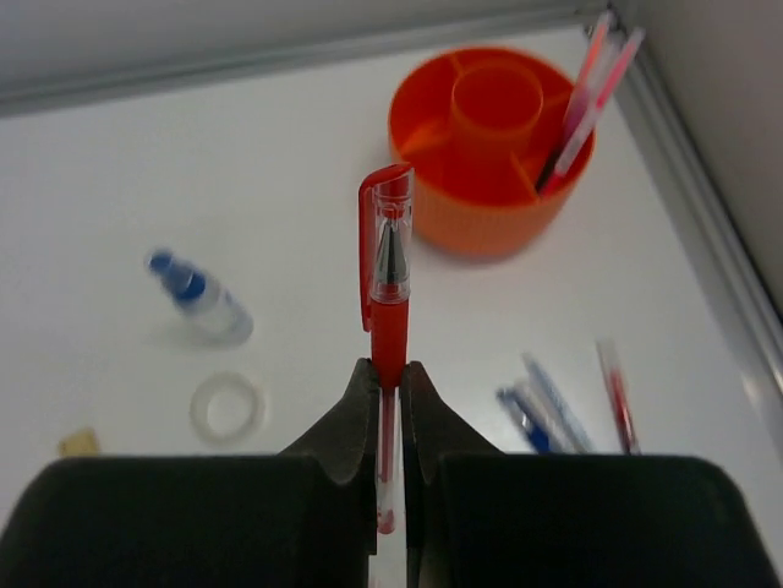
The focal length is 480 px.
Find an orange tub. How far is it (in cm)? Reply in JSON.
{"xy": [482, 141], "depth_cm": 32.3}
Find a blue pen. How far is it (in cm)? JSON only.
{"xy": [540, 376], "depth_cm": 36.9}
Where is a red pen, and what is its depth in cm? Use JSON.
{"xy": [387, 189], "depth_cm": 11.1}
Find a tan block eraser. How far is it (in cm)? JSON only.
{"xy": [80, 444], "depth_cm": 34.6}
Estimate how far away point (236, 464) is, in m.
0.035
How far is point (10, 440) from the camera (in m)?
0.358
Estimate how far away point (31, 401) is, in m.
0.368
